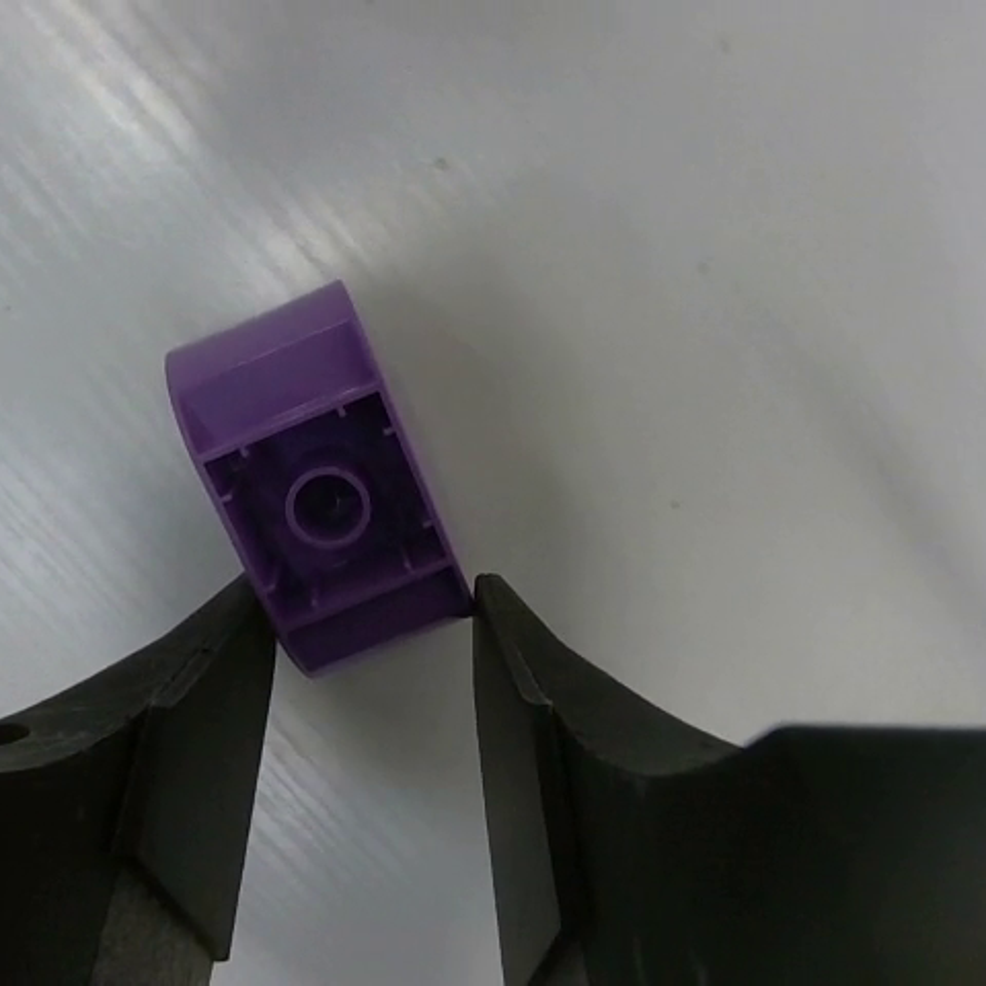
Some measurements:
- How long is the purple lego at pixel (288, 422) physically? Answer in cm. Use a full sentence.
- The estimated length of the purple lego at pixel (288, 422) is 5.7 cm.
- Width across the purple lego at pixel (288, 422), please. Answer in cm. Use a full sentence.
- A grasp on the purple lego at pixel (288, 422) requires a jaw opening of about 3.1 cm.
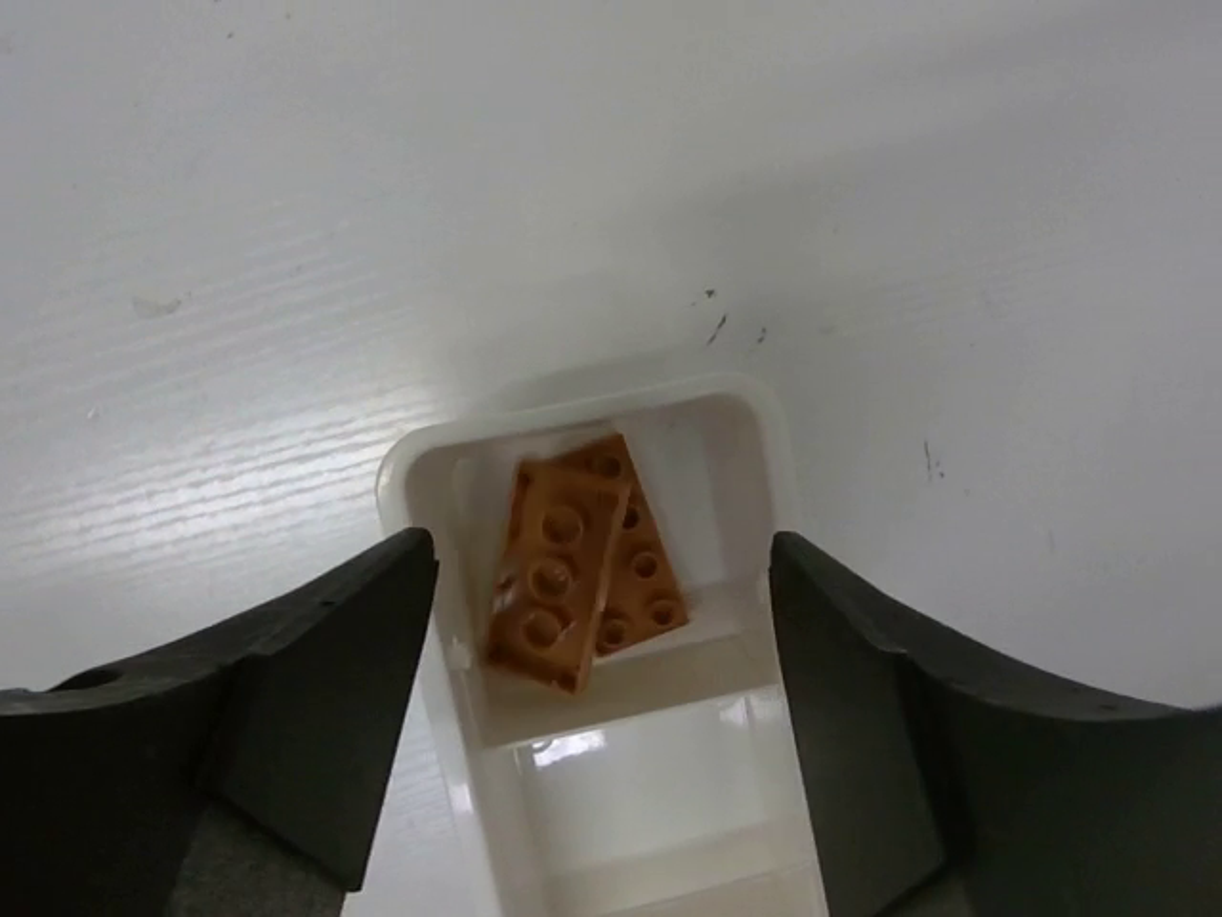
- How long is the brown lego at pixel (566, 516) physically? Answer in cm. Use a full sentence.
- The estimated length of the brown lego at pixel (566, 516) is 6.2 cm.
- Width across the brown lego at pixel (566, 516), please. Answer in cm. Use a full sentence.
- A grasp on the brown lego at pixel (566, 516) requires a jaw opening of about 3.0 cm.
